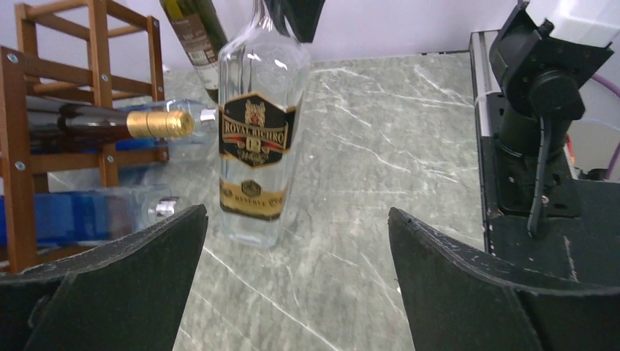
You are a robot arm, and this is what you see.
<question>Seen in the photo, is the brown wooden wine rack at pixel 24,168 positioned left or right of the dark wine bottle at pixel 192,16?</question>
<answer>Left.</answer>
<question>Would carrying the brown wooden wine rack at pixel 24,168 to the dark wine bottle at pixel 192,16 move it farther from the camera or closer to the camera?</question>
<answer>Farther.</answer>
